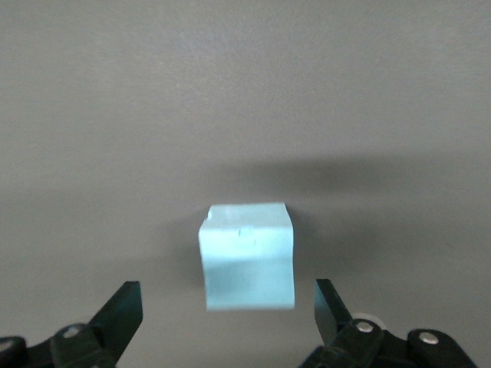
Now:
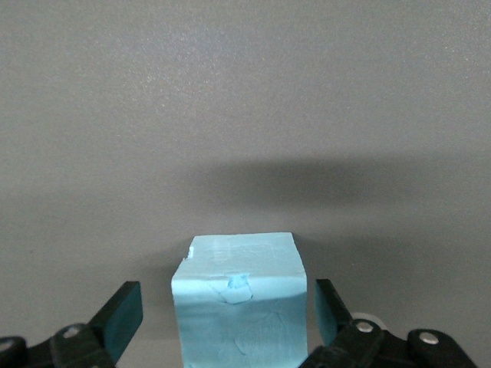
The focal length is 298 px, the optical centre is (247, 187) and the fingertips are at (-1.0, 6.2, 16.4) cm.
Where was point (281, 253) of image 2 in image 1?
[276, 216]
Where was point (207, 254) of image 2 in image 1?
[221, 217]
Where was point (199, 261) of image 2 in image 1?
[216, 221]
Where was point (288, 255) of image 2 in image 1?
[281, 217]
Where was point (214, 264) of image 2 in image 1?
[227, 222]
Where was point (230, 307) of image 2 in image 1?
[239, 250]
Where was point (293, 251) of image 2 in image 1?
[285, 215]
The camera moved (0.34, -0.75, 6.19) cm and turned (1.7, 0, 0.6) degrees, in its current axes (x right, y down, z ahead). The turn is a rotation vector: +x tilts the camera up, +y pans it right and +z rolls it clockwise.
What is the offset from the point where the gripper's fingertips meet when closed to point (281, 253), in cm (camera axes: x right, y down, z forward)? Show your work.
Same point in image 1: (276, 216)
Lens distortion: small
Corrected for the turn = (276, 216) rotated by (-1.7, 0, -0.6) degrees = (276, 225)
Parallax in y = 225 - 253 = -28 px
Pixels from centre = 225 - 187 = 38 px
Depth = (focal length * move down - pixels from centre * move ahead) / parallax = (298 * (-0.75) - 38 * 6.19) / (-28) = (-223.5 - 235.22) / (-28) = -458.72 / (-28) = 16.4 cm
Right of the camera = (x - centre x) * depth / focal length = (281 - 247) * 16.4 / 298 = 1.9 cm
Down from the camera = (y - centre y) * depth / focal length = (253 - 187) * 16.4 / 298 = 3.6 cm
Offset = (right, down, depth) - fingertips = (1.9, 3.6, 16.4) - (-1.0, 6.2, 16.4) = (2.9, -2.6, 0.0) cm
If I closed now, would that point be between the fingertips? no
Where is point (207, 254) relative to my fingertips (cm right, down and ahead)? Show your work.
Same point in image 1: (221, 217)
Lens distortion: small
Corrected for the turn = (221, 217) rotated by (-1.7, 0, -0.6) degrees = (221, 226)
Parallax in y = 226 - 254 = -28 px
Pixels from centre = 226 - 187 = 39 px
Depth = (focal length * move down - pixels from centre * move ahead) / parallax = (298 * (-0.75) - 39 * 6.19) / (-28) = (-223.5 - 241.41) / (-28) = -464.91 / (-28) = 16.6 cm
Right of the camera = (x - centre x) * depth / focal length = (207 - 247) * 16.6 / 298 = -2.2 cm
Down from the camera = (y - centre y) * depth / focal length = (254 - 187) * 16.6 / 298 = 3.7 cm
Offset = (right, down, depth) - fingertips = (-2.2, 3.7, 16.6) - (-1.0, 6.2, 16.4) = (-1.2, -2.5, 0.2) cm
If I closed now, would that point be between the fingertips? no
